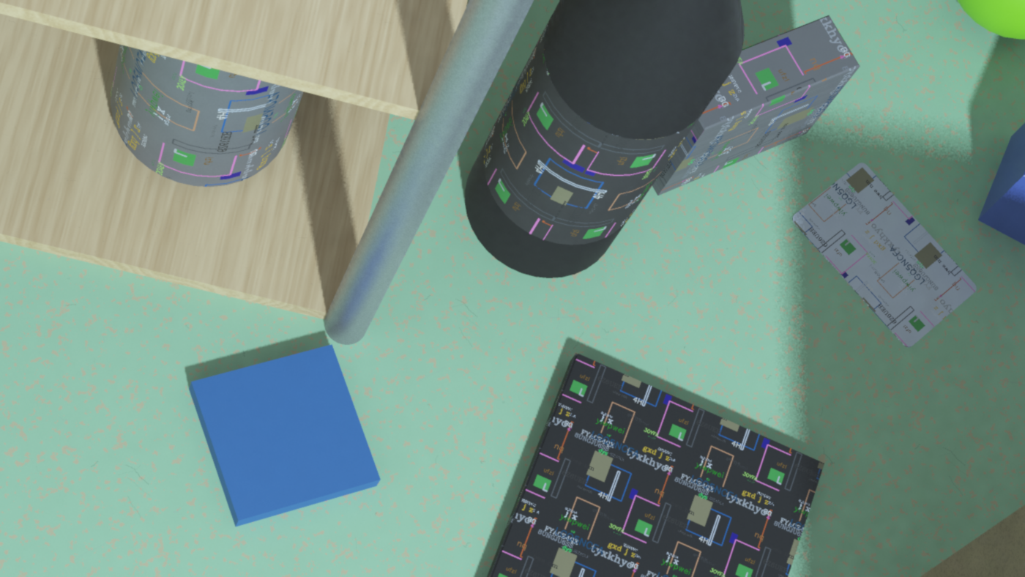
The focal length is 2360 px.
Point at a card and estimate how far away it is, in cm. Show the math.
Position in the image: (884, 254)
Edge pixels: (826, 189), (942, 318)
Size in pixels = sqrt((942 - 826)^2 + (318 - 189)^2) = 173 px
True size ≈ 8.5 cm
Distance from the camera = focal length * true size / size in pixels = 2360 * 8.5 / 173 = 116.0 cm
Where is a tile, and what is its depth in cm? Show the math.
Position in the image: (283, 435)
Edge pixels: (212, 457), (355, 409)
Size in pixels = sqrt((355 - 212)^2 + (457 - 409)^2) = 151 px
True size ≈ 6.8 cm
Distance from the camera = focal length * true size / size in pixels = 2360 * 6.8 / 151 = 106.3 cm
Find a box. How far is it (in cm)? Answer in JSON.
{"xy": [764, 101], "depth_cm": 109.3}
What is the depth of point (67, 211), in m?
1.060
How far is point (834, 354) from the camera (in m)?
1.136
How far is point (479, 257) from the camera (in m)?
1.110
